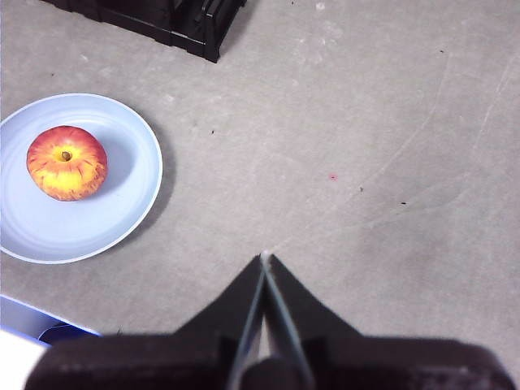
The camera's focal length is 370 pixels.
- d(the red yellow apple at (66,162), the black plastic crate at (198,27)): 24 centimeters
